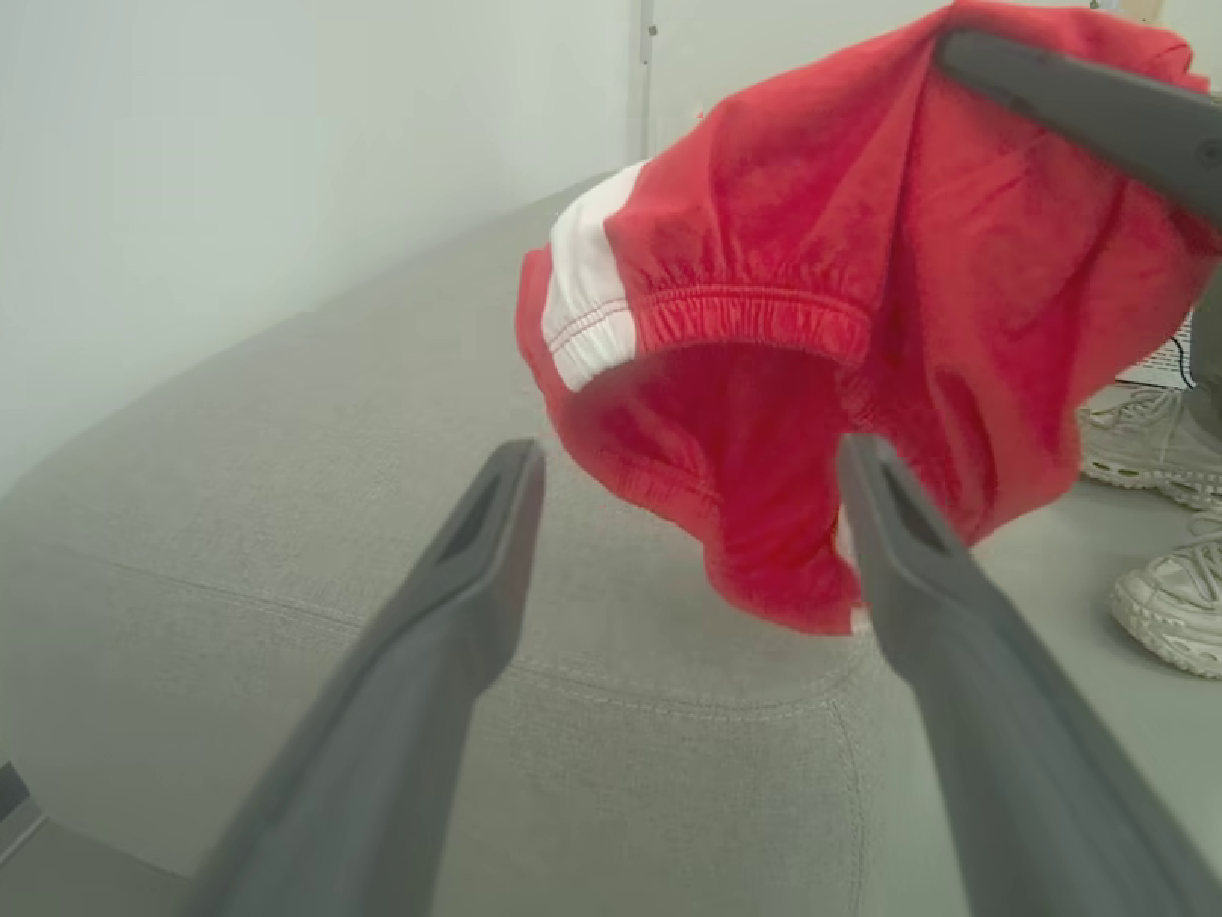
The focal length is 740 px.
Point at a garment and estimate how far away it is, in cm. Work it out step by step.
Location: (874, 264)
Opposite edges: (768, 81), (1039, 504)
Apparent size = √((1039 − 768)² + (504 − 81)²) = 502 px
Physical size ≈ 13.6 cm
Depth = focal length × physical size / apparent size = 740 × 13.6 / 502 = 20.0 cm
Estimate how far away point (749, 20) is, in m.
1.57
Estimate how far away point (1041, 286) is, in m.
0.19
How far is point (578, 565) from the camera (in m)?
0.36
